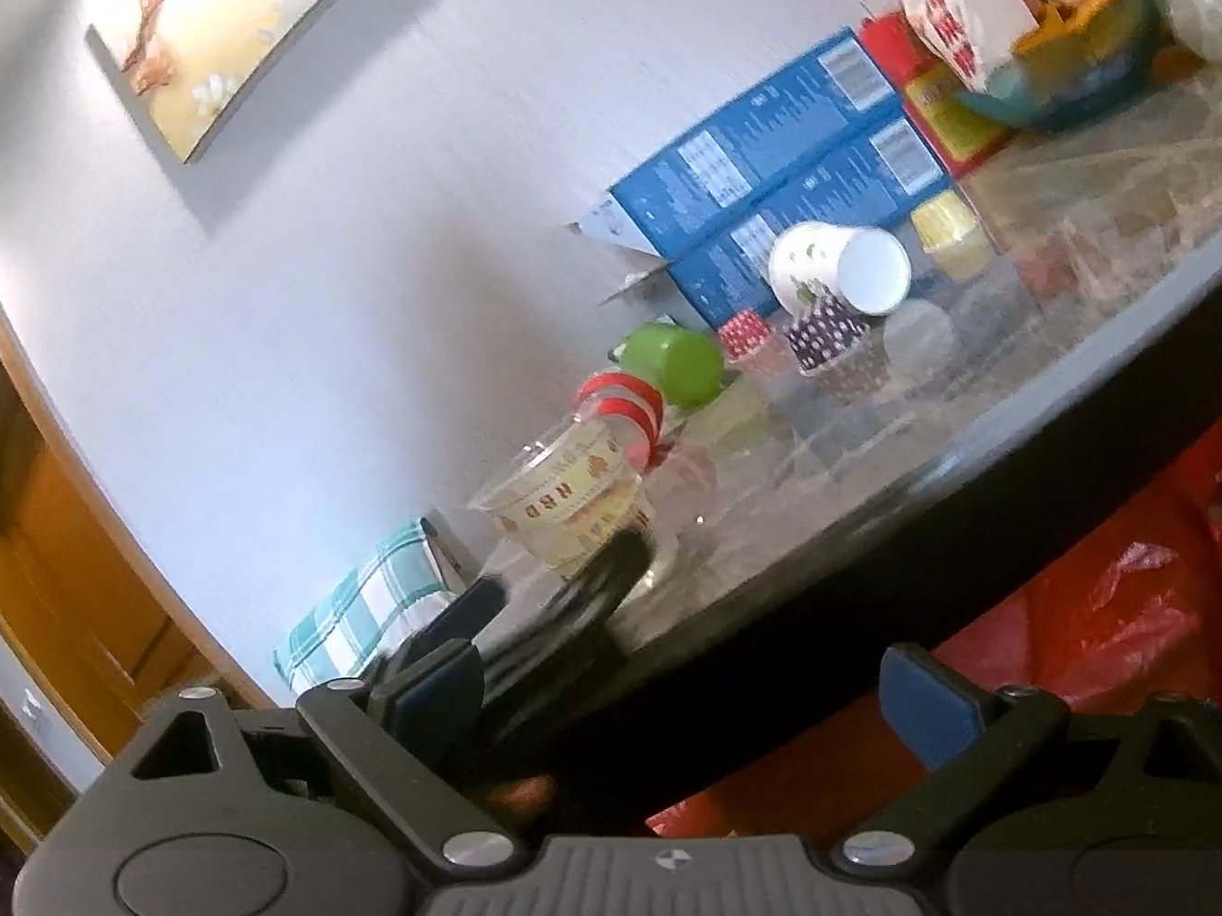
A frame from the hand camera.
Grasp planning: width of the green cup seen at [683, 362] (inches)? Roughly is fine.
About 2 in across.
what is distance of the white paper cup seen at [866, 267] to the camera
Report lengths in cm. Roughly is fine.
It's roughly 36 cm from the lens.
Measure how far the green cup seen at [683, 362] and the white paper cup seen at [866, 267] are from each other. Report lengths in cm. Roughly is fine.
My estimate is 17 cm.
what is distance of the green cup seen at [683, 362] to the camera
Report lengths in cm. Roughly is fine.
Roughly 50 cm.
